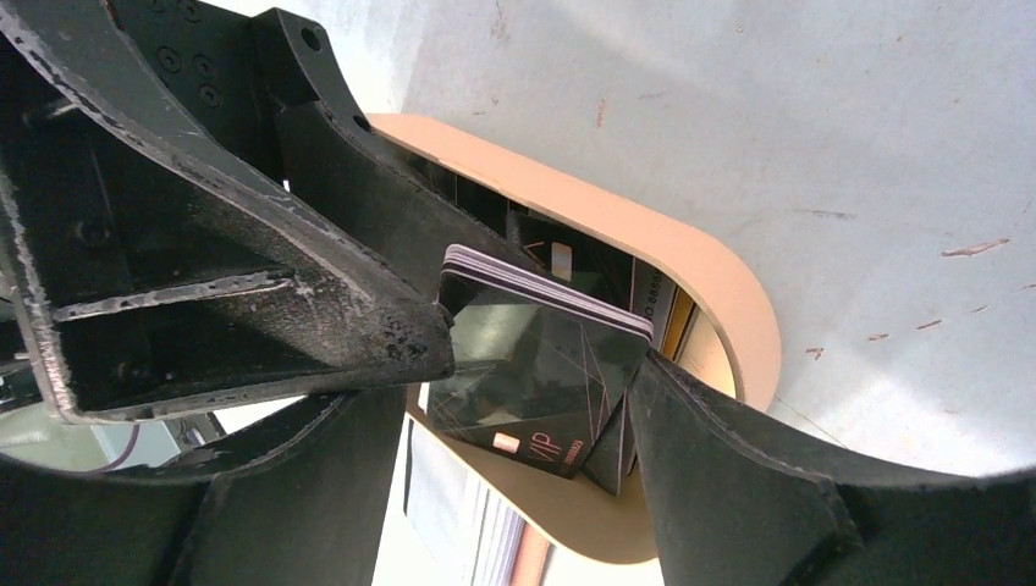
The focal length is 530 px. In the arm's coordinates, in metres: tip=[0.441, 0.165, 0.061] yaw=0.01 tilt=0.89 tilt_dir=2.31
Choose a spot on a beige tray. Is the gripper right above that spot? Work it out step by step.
Beige tray: at (595, 524)
Spot straight below the gripper: (603, 312)
Offset right in the picture ≈ 0.020 m
Offset up in the picture ≈ -0.057 m
Picture right, in the arm's axes = (cos(yaw), sin(yaw)) = (cos(0.01), sin(0.01)) = (1.000, 0.010)
Picture up, in the arm's axes = (-sin(yaw), cos(yaw)) = (-0.010, 1.000)
Move = offset right × picture right + offset up × picture up = 0.020 × (1.000, 0.010) + (-0.057) × (-0.010, 1.000) = (0.021, -0.057) m
New position = tip + move = (0.441, 0.165) + (0.021, -0.057) = (0.462, 0.108) m
Distance to move = √(0.021² + (-0.057)²) = 0.061 m
Lined up (within 0.02 m)? 0.061 ≥ 0.02, so no
